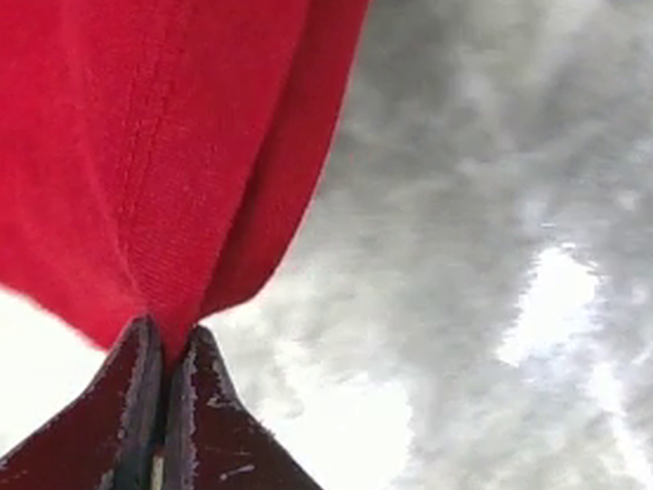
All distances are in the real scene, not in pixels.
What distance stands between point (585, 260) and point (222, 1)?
0.346 feet

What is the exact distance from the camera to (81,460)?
0.09m

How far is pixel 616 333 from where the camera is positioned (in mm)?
233

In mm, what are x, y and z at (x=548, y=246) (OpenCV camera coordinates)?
(53, 0, 230)

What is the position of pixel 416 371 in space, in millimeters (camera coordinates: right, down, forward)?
(22, 32, 242)

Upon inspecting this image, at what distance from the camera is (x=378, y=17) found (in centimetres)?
22.2

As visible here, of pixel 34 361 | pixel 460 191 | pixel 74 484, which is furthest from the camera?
pixel 34 361

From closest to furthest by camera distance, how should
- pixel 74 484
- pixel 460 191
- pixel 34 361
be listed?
1. pixel 74 484
2. pixel 460 191
3. pixel 34 361

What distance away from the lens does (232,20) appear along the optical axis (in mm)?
204

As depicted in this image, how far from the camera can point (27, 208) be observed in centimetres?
24.1

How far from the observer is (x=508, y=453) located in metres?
0.24

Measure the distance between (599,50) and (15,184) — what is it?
5.89 inches

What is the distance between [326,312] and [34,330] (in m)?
0.09

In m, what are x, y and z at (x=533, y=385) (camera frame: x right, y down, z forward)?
(0.051, 0.035, 0.239)

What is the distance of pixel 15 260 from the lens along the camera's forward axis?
0.25m

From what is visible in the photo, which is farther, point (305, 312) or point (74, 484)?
point (305, 312)

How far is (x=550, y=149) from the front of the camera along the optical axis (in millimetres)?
224

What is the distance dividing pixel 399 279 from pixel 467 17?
2.59 inches

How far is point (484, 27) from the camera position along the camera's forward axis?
220mm

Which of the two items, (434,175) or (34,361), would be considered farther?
(34,361)

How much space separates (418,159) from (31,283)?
110 millimetres

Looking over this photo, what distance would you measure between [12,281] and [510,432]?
139mm
